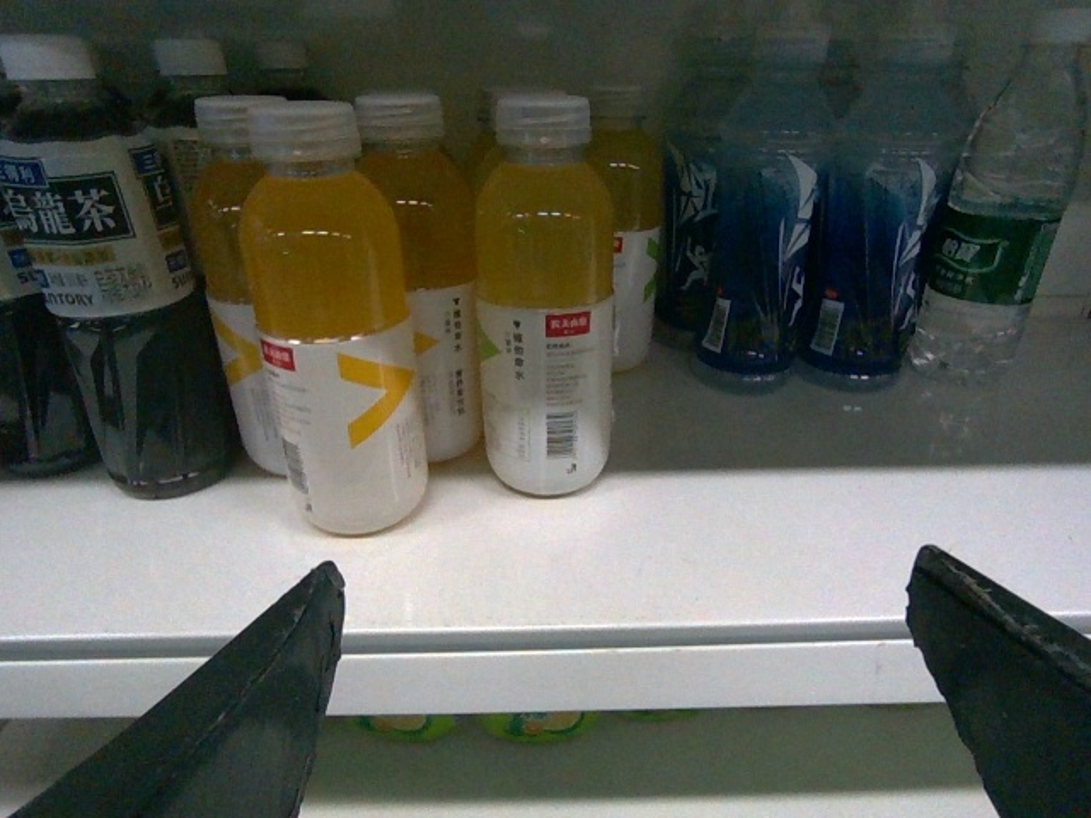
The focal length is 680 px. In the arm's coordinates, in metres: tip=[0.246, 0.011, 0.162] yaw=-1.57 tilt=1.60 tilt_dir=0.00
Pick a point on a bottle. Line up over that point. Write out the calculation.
Bottle: at (542, 203)
Where the gripper would land: below the picture
Offset right in the picture ~ -0.020 m
Offset up in the picture ~ 0.221 m
Picture right, in the arm's axes = (cos(yaw), sin(yaw)) = (cos(-1.57), sin(-1.57)) = (0.001, -1.000)
Picture up, in the arm's axes = (-sin(yaw), cos(yaw)) = (1.000, 0.001)
Move = offset right * picture right + offset up * picture up = -0.020 * (0.001, -1.000) + 0.221 * (1.000, 0.001) = (0.221, 0.020) m
Goal = tip + move = (0.246, 0.011) + (0.221, 0.020) = (0.467, 0.031) m
Distance to move = sqrt(0.221**2 + 0.020**2) = 0.222 m
Lined up before the move (within 0.02 m)? 0.222 >= 0.02, so no
